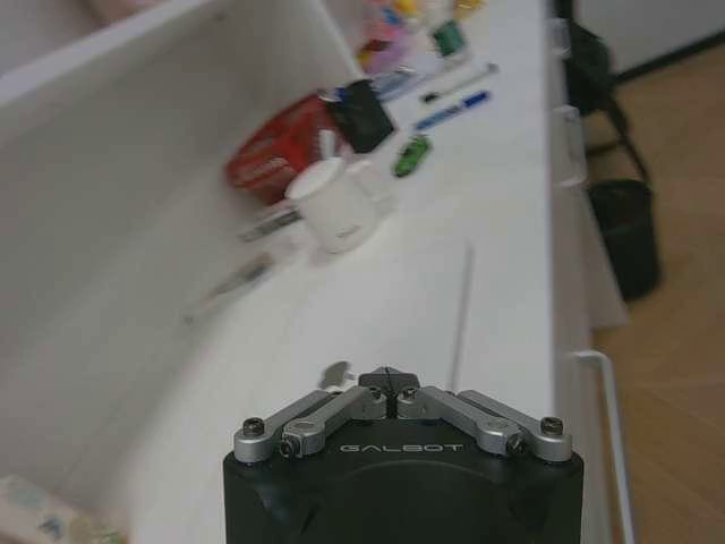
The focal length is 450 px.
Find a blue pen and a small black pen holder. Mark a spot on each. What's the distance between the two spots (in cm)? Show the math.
Blue pen: pixel (460, 110), depth ≈ 72.5 cm
Small black pen holder: pixel (359, 112), depth ≈ 77.9 cm
Offset across the image ≈ 16.6 cm
Depth offset = 77.9 − 72.5 = 5.4 cm
Distance = √(offset across the image² + depth offset²) = √(16.6² + 5.4²) = 17.5 cm
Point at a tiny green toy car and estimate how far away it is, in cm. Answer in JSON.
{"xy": [409, 155], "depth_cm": 66.7}
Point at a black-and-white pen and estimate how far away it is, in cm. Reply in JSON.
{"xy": [461, 84], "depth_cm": 81.1}
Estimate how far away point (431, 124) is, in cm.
75.2
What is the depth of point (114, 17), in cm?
67.0
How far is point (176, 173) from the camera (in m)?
0.78
